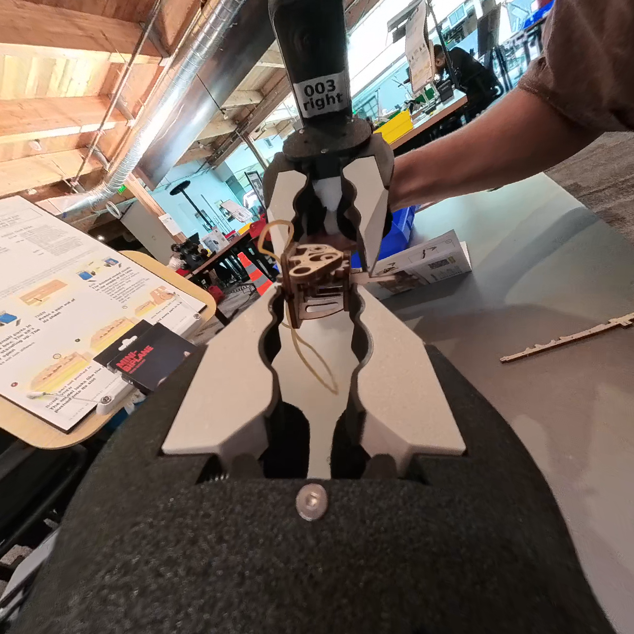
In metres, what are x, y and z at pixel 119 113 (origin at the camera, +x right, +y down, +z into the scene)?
(-3.109, -3.208, 4.191)

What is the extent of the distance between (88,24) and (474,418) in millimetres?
4915

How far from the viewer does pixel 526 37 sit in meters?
3.791

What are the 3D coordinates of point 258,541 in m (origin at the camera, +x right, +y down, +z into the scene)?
(-0.010, 0.038, 0.045)

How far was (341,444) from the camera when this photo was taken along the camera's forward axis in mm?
258

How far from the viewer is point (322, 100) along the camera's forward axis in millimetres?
211

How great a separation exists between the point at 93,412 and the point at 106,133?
20.555ft

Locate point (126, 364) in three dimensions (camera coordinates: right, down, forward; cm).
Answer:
(-27.5, 6.8, 38.4)

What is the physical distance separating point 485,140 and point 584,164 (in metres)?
2.102

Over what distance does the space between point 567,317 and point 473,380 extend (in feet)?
0.316

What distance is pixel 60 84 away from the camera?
3.411 metres

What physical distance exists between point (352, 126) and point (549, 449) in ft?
0.883

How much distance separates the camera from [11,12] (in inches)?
92.45

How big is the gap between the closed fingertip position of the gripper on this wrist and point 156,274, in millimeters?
517

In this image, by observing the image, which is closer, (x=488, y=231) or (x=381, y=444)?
(x=381, y=444)

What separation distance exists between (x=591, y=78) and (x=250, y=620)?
1.347 feet

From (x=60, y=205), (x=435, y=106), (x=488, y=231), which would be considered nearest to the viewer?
(x=488, y=231)

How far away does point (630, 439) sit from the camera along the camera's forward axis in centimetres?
15.2

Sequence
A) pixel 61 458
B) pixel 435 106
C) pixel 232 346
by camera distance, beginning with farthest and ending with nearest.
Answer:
pixel 435 106
pixel 61 458
pixel 232 346

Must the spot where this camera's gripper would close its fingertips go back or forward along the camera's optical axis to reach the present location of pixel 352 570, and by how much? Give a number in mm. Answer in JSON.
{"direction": "back", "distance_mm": 111}

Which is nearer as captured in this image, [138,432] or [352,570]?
[352,570]

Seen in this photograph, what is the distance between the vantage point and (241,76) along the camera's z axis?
147.19 inches

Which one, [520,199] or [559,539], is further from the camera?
[520,199]

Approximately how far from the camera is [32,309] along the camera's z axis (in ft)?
1.371

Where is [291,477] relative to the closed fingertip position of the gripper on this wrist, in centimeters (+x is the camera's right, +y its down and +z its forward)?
(-2.4, 16.8, 10.2)

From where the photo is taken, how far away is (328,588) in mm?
40

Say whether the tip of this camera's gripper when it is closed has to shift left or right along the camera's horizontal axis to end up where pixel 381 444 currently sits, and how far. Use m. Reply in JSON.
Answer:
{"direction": "right", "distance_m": 0.016}
